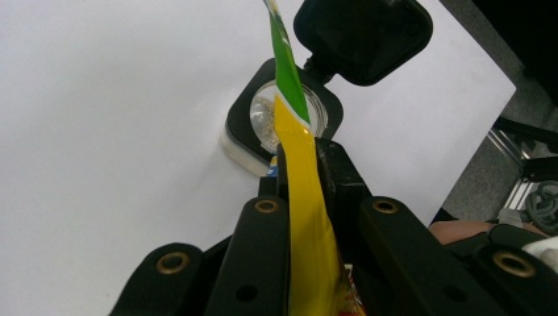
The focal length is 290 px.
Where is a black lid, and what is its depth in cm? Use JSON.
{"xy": [363, 36], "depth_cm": 17.7}
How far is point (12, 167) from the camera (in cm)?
22.7
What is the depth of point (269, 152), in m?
0.202
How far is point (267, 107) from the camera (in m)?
0.210
